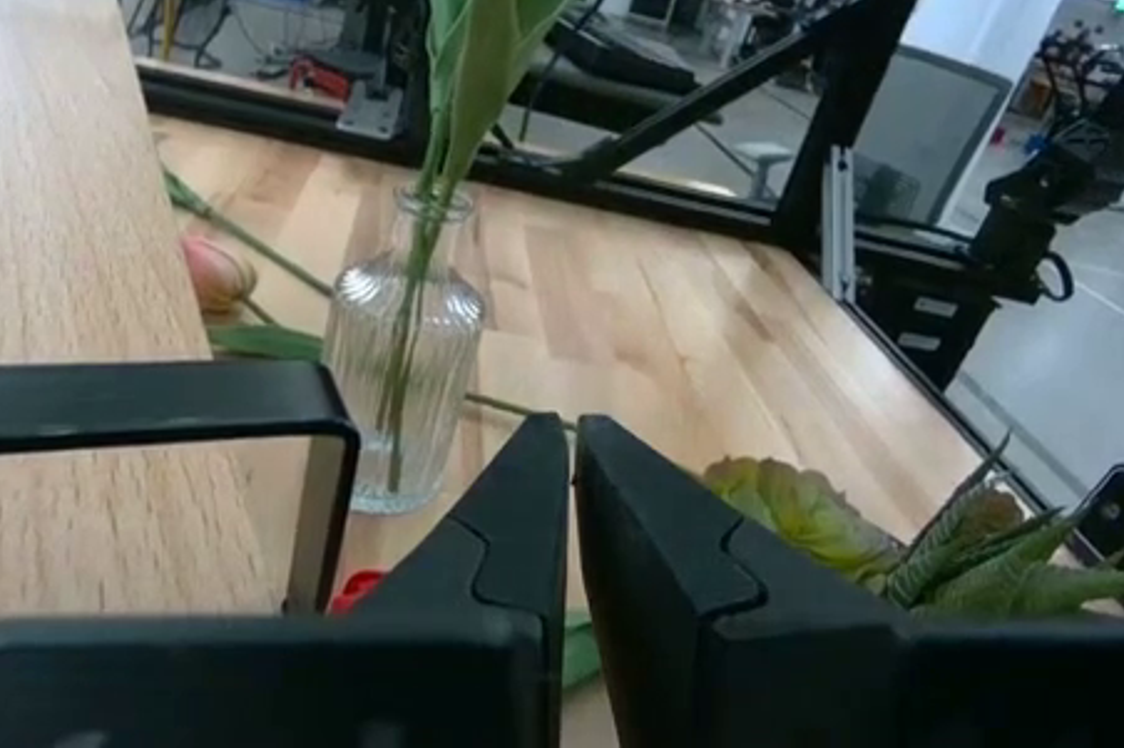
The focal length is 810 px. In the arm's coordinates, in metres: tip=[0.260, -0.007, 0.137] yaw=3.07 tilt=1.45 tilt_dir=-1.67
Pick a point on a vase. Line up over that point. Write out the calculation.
Vase: at (406, 316)
Spot straight below the gripper: (540, 542)
Error right in the picture ≈ -0.026 m
Error up in the picture ≈ 0.194 m
Picture right, in the arm's axes = (cos(yaw), sin(yaw)) = (cos(3.07), sin(3.07)) = (-0.997, 0.072)
Picture up, in the arm's axes = (-sin(yaw), cos(yaw)) = (-0.072, -0.997)
Move = error right × picture right + error up × picture up = -0.026 × (-0.997, 0.072) + 0.194 × (-0.072, -0.997) = (0.012, -0.195) m
Goal = tip + move = (0.260, -0.007) + (0.012, -0.195) = (0.272, -0.202) m
Distance to move = √(0.012² + (-0.195)²) = 0.195 m
Lined up already (within 0.02 m)? 0.195 ≥ 0.02, so no
